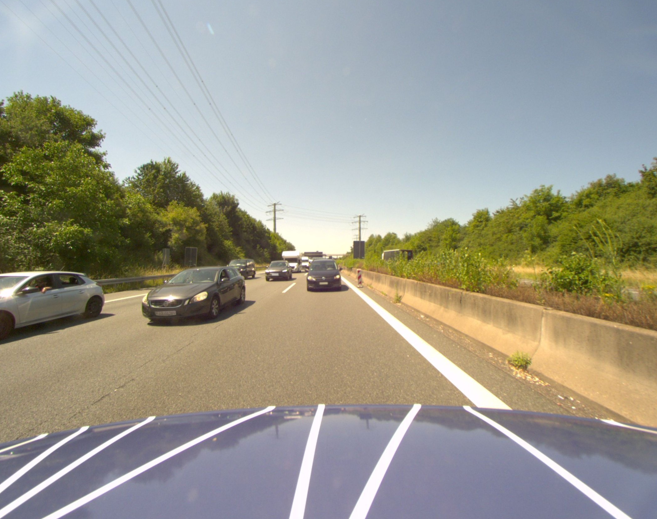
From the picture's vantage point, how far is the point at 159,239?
32563mm

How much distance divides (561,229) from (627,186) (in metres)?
12.4

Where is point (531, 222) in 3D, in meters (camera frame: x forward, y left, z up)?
(39.49, -27.73, 5.03)

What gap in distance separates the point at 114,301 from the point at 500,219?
48797mm

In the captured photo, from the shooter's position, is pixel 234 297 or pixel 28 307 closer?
pixel 28 307

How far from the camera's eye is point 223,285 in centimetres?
845

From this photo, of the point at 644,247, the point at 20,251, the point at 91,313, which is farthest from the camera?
the point at 644,247

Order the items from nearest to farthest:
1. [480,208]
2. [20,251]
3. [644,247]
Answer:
[20,251]
[644,247]
[480,208]

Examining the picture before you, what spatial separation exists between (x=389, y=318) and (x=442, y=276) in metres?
1.83

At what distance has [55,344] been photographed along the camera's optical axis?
599cm

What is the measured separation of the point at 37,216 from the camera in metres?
17.4

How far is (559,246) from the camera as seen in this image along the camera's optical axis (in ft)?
99.4

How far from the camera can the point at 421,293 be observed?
26.3ft

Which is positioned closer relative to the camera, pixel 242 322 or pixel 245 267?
pixel 242 322

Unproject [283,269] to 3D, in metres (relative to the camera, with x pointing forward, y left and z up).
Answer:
(22.80, 3.63, -0.83)

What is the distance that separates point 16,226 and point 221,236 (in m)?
33.0

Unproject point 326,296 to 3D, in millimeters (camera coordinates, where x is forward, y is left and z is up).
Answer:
(13166, 94, -1719)

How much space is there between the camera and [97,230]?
19.0 m

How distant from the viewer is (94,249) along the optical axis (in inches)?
698

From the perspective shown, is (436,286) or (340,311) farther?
(340,311)

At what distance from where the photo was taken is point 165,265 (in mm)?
28167

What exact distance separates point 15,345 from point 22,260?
47.0 feet

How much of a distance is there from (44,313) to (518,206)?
50801 millimetres
